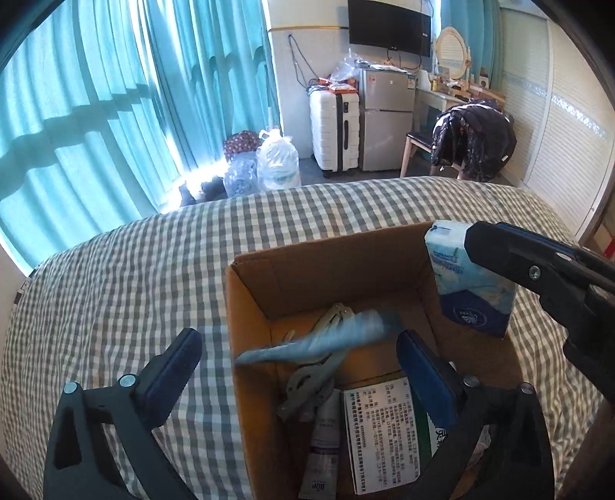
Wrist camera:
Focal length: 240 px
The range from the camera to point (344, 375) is 21.0 cm.
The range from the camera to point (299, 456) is 16.2 cm.
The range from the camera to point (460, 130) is 79.3 cm.
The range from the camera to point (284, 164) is 126.6 cm.
